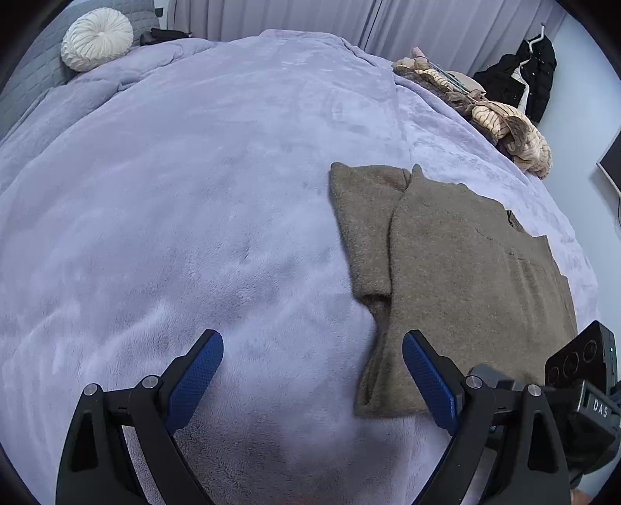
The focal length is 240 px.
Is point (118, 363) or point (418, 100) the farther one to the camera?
point (418, 100)

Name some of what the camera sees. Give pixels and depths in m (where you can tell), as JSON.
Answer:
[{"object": "white round cushion", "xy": [97, 39]}, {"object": "lavender bedspread", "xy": [194, 194], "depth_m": 0.178}, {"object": "black coat", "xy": [532, 74]}, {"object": "brown fuzzy garment", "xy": [458, 272], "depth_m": 0.198}]

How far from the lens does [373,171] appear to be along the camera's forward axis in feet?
0.85

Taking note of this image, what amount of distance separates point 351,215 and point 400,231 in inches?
1.88

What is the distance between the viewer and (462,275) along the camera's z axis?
0.649 feet

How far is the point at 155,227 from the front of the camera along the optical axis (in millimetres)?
155

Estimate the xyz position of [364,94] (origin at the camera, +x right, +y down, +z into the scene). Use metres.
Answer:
(0.109, -0.361, 0.408)

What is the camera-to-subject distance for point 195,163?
0.633 ft

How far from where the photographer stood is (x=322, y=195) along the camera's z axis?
0.733 ft

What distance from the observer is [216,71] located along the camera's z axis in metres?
0.33

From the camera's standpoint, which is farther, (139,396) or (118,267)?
(118,267)

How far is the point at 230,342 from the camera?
0.13 metres

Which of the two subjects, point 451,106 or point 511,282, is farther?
point 451,106

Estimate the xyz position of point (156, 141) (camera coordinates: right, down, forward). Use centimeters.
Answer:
(-17.2, -13.6, 19.6)

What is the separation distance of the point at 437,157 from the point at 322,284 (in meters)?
0.32

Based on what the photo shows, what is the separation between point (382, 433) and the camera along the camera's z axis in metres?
0.13

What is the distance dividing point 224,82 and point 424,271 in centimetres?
39.9

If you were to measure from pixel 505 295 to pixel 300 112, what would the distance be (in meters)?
0.35
